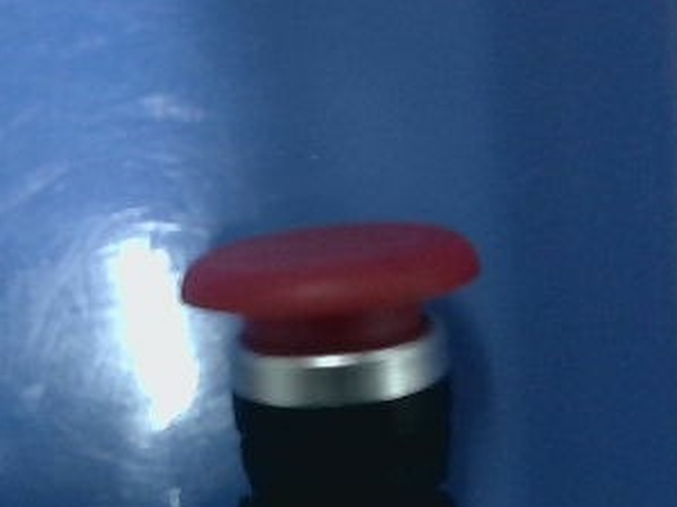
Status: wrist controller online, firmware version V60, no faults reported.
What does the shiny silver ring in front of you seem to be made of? It seems to be made of metal.
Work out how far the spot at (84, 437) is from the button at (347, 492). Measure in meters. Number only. 0.044
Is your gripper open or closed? I can't tell, because no part of my gripper is visible in this photo.
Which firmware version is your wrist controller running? Version V60
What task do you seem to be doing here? I may be about to press the red mushroom-shaped button, though no pressing is visible yet.
